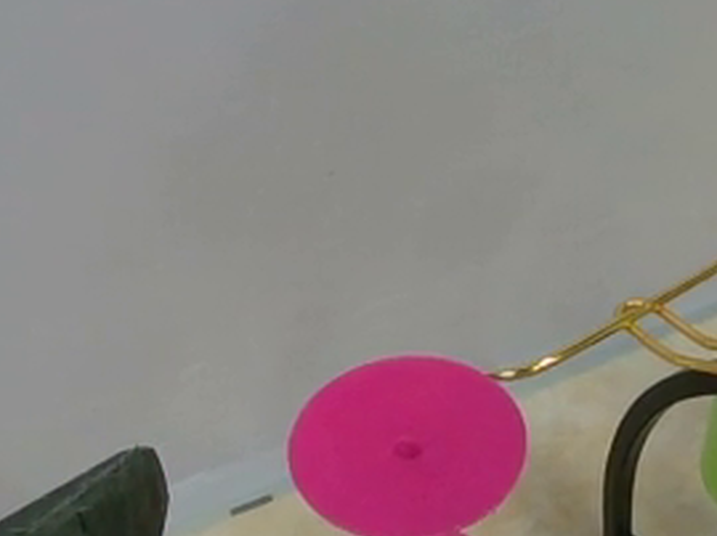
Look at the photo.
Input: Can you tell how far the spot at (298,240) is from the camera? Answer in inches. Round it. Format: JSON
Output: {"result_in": 22}
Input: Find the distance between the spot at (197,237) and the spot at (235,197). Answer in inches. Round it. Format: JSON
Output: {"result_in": 1}
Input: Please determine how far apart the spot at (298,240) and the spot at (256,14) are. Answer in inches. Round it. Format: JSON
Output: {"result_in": 5}
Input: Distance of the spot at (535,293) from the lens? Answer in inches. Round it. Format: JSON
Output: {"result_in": 26}
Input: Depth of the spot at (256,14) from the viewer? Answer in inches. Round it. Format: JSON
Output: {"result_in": 19}
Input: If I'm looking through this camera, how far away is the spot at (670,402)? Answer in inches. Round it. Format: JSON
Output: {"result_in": 14}
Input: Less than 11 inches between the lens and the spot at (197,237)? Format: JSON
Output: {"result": false}
